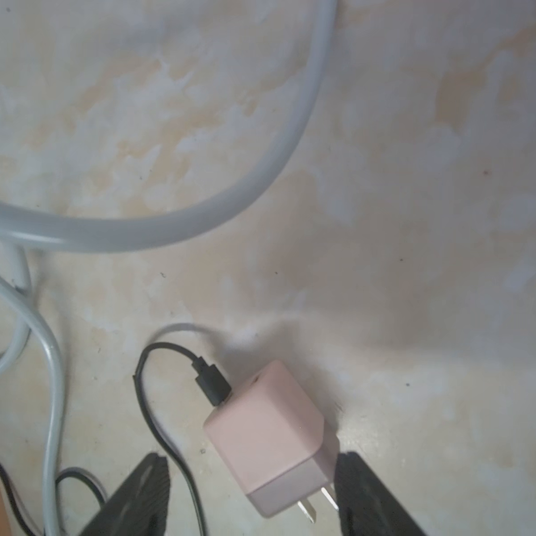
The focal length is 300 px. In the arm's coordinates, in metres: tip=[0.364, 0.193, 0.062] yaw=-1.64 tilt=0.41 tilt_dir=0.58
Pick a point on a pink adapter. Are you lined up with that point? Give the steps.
Pink adapter: pixel (269, 436)
Spot straight below the gripper: (266, 417)
Offset right in the image ≈ 0.001 m
Offset up in the image ≈ -0.007 m
Image right, in the arm's axes = (cos(yaw), sin(yaw)) = (cos(-1.64), sin(-1.64)) = (-0.069, -0.998)
Image up, in the arm's axes = (-sin(yaw), cos(yaw)) = (0.998, -0.069)
Move = offset right × image right + offset up × image up = 0.001 × (-0.069, -0.998) + (-0.007) × (0.998, -0.069) = (-0.007, -0.001) m
New position = tip + move = (0.364, 0.193) + (-0.007, -0.001) = (0.357, 0.192) m
Distance to move = √((-0.007)² + (-0.001)²) = 0.007 m
Lined up (within 0.02 m)? 0.007 < 0.02, so yes
